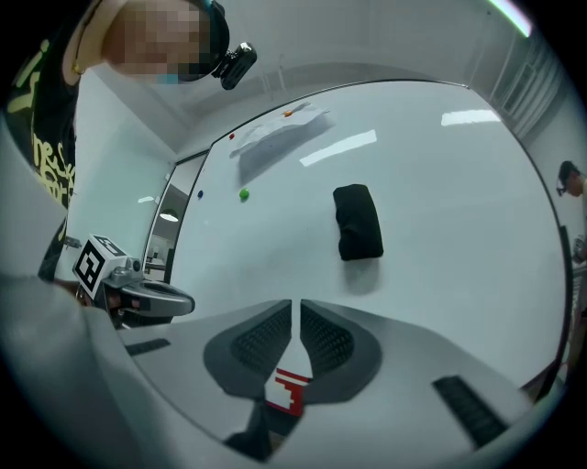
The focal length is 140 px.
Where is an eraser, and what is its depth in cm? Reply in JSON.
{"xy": [358, 223], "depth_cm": 17.3}
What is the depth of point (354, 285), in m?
0.183
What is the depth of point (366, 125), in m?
0.258
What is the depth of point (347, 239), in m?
0.177
